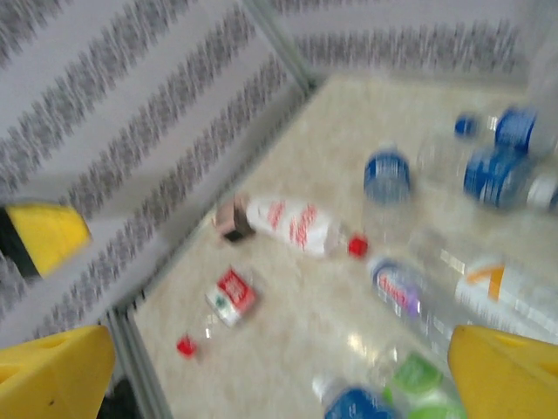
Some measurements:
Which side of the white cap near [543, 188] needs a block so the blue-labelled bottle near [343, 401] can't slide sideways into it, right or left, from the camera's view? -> left
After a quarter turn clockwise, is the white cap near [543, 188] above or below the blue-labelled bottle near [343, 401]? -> below
